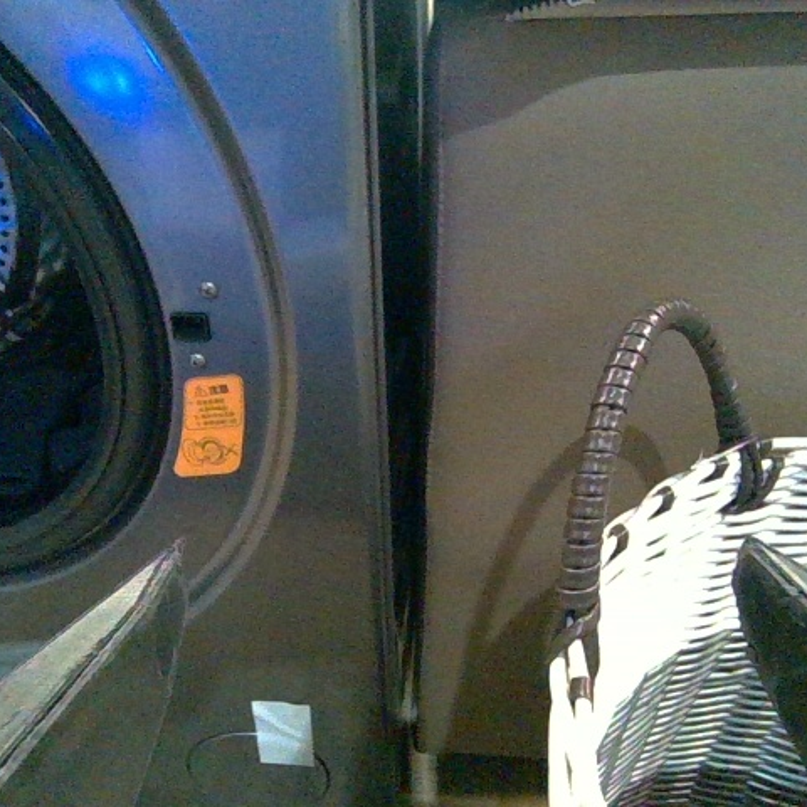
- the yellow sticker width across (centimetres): 3.2
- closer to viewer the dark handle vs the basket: dark handle
